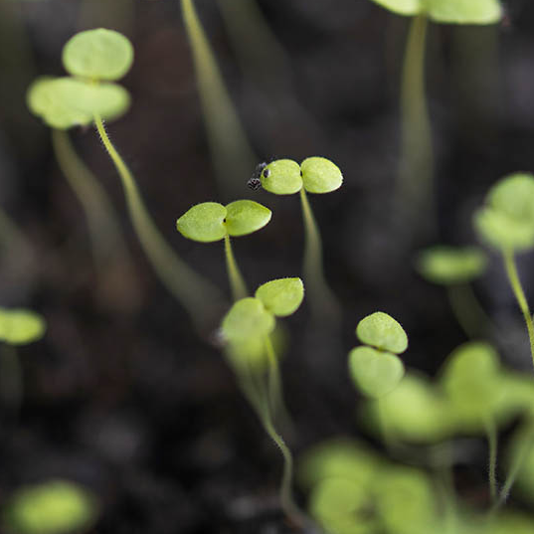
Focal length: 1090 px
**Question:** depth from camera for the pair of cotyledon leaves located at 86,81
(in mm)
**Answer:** About 81 millimetres.

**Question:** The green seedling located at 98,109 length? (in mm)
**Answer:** About 23 millimetres.

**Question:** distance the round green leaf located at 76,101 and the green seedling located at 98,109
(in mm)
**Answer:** About 2 millimetres.

